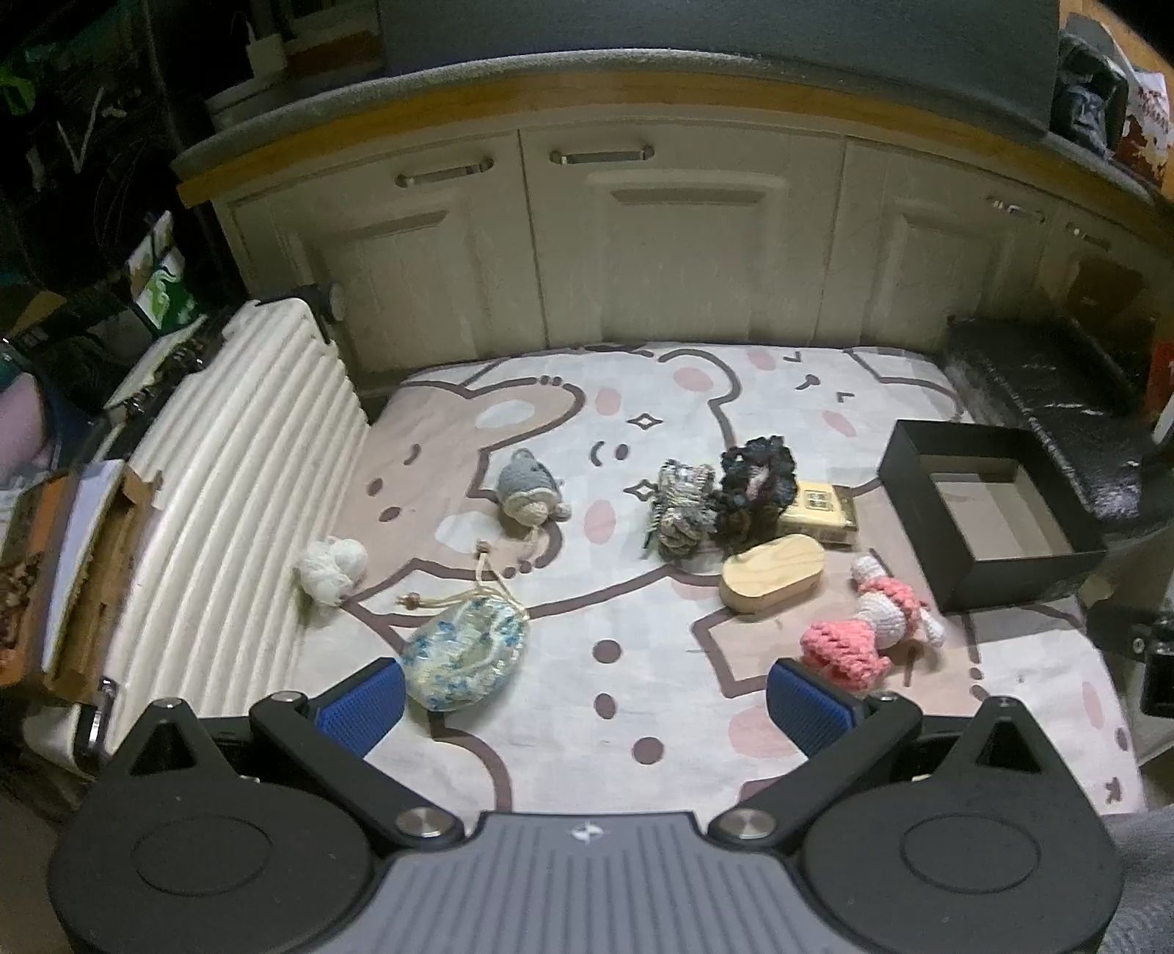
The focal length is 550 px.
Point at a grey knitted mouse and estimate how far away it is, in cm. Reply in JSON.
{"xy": [527, 492], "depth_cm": 46.0}
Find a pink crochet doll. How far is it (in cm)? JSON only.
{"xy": [841, 650], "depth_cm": 33.5}
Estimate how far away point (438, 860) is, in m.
0.05
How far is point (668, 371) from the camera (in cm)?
61.7
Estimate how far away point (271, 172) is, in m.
0.42
